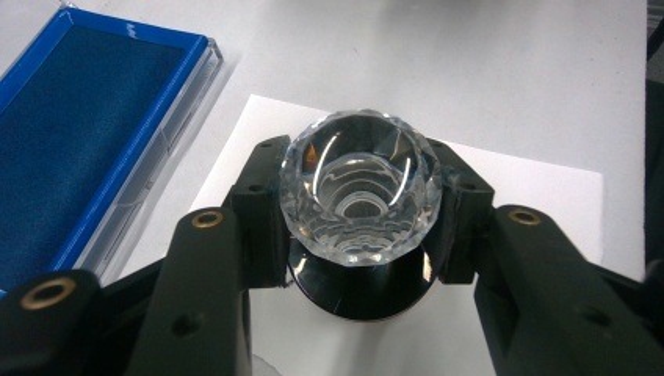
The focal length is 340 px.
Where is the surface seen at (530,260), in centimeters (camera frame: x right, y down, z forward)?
(3.6, 1.3, 6.1)

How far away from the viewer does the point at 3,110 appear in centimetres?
14.9

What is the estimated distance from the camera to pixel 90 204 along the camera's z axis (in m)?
0.127

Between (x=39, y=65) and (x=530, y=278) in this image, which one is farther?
(x=39, y=65)

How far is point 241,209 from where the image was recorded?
0.080 m

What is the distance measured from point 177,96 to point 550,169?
157 mm

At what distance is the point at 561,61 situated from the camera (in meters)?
0.152

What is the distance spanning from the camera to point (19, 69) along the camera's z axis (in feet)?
0.508

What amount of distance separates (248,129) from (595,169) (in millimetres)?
143

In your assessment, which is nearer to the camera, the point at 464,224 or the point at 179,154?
the point at 464,224

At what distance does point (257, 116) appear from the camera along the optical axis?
6.06 inches

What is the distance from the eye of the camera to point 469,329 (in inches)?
4.47

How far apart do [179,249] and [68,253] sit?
85mm

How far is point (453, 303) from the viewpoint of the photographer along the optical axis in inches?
4.61

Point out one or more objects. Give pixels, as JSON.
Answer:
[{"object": "stamp", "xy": [360, 188]}]

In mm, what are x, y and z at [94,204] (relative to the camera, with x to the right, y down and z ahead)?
(-89, 6, 127)

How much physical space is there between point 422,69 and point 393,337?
0.377 feet
